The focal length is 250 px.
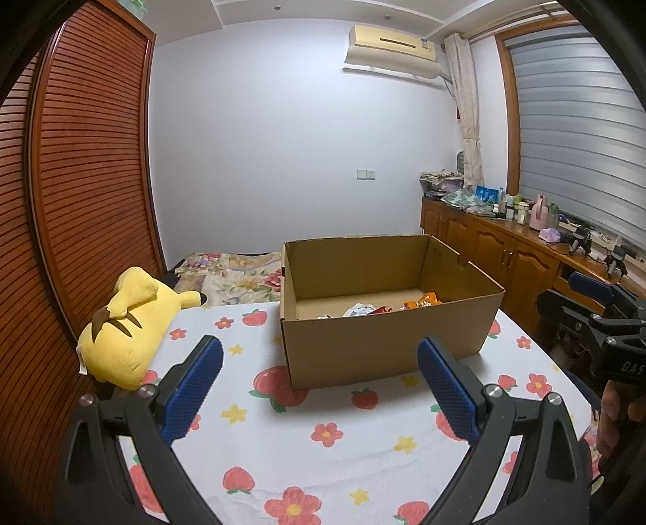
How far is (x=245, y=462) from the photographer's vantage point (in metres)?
0.20

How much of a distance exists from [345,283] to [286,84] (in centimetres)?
196.0

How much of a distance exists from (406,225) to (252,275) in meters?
1.67

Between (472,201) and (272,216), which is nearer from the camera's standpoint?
(472,201)

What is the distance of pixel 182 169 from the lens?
1.80 m

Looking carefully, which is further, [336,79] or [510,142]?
[336,79]

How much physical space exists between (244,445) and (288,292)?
0.22 metres

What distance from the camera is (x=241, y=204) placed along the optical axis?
2.02 meters

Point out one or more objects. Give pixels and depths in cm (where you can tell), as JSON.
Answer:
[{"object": "white wall", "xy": [282, 162], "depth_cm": 192.7}, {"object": "wardrobe", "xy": [80, 202]}]

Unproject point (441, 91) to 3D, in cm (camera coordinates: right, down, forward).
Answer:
(119.6, -174.2, 176.1)

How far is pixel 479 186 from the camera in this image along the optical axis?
1.70 meters

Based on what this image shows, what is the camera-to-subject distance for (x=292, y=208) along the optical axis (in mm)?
2107

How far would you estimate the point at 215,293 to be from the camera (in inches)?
40.75

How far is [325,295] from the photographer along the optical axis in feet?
1.64

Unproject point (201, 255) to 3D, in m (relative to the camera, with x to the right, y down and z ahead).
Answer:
(-0.711, -0.070, 1.354)

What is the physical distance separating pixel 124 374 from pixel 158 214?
200.1 centimetres

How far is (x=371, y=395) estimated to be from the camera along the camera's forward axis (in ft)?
0.94

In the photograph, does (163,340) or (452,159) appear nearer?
(163,340)
